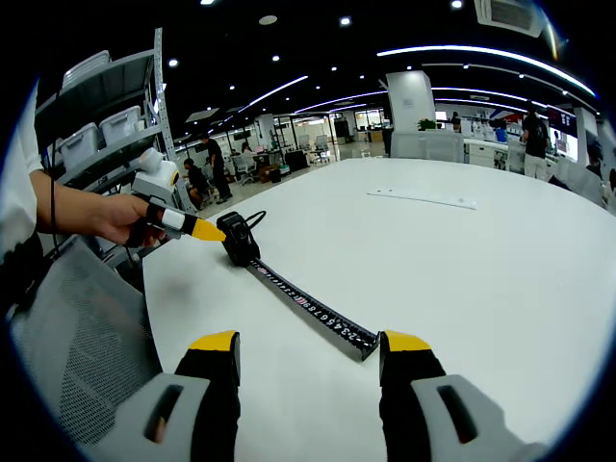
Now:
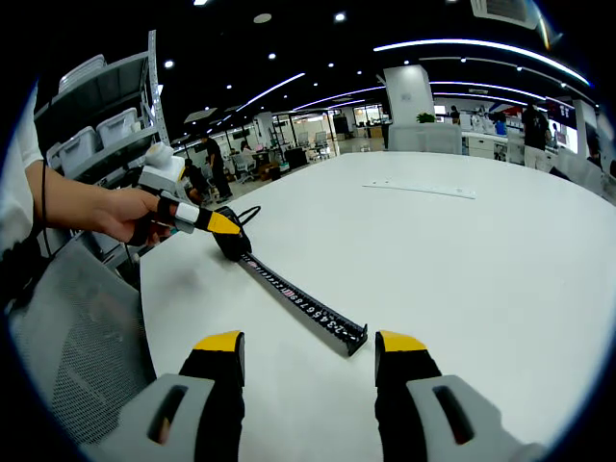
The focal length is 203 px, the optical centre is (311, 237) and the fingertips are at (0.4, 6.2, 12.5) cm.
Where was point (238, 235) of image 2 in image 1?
[245, 240]
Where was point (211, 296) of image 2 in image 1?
[217, 300]
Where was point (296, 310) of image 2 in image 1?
[310, 317]
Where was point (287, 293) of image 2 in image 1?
[299, 300]
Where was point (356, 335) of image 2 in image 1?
[369, 342]
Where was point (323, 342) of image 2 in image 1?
[337, 348]
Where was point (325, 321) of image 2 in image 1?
[339, 329]
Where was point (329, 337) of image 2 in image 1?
[343, 343]
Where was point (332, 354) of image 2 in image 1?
[345, 359]
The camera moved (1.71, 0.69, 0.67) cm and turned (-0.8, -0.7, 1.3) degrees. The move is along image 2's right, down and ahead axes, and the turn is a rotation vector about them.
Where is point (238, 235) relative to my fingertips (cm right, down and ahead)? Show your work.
Match in image 1: (245, 240)
Lens distortion: too large to triangulate
Depth ≈ 31.5 cm
Right of the camera ≈ -11.9 cm
Down from the camera ≈ -0.3 cm
Offset = (right, down, depth) − fingertips = (-11.9, -0.3, 31.5) − (0.4, 6.2, 12.5) = (-12.3, -6.5, 19.0) cm
Between the fingers? no
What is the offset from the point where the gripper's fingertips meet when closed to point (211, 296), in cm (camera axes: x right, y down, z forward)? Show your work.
Match in image 1: (217, 300)
Lens distortion: too large to triangulate
Depth ≈ 25.7 cm
Right of the camera ≈ -14.4 cm
Down from the camera ≈ 8.5 cm
Offset = (right, down, depth) − fingertips = (-14.4, 8.5, 25.7) − (0.4, 6.2, 12.5) = (-14.8, 2.3, 13.2) cm
Between the fingers? no
